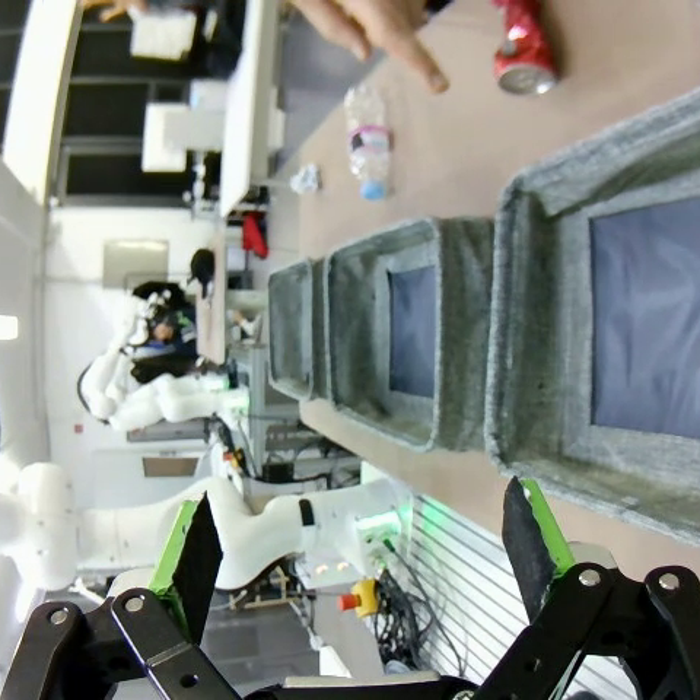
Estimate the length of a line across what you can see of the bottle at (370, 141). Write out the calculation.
Physical span ≈ 5.7 cm
Edge pixels: (349, 144), (390, 140)
Span in pixels = √((390 - 349)² + (144 - 140)²) = 41 px
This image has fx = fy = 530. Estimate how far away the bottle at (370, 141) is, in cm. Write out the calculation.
Distance = focal length × physical span / span in pixels = 530 × 5.7 / 41 = 73.7 cm
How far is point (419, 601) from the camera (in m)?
0.925
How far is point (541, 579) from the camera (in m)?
0.104
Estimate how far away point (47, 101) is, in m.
4.624
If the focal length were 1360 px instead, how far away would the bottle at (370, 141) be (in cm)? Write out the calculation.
Distance = focal length × physical span / span in pixels = 1360 × 5.7 / 41 = 189.1 cm
